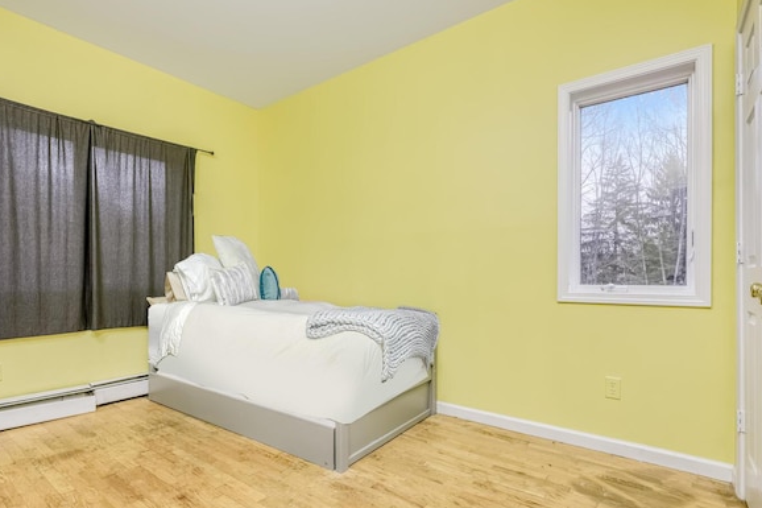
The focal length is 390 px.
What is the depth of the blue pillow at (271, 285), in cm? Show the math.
Edges: (268, 265), (271, 300)
True size ≈ 27.4 cm
Size in pixels = √((271 − 268)² + (300 − 265)²) = 35 px
Distance from the camera = focal length × true size ÷ size in pixels = 390 × 27.4 ÷ 35 = 305.3 cm
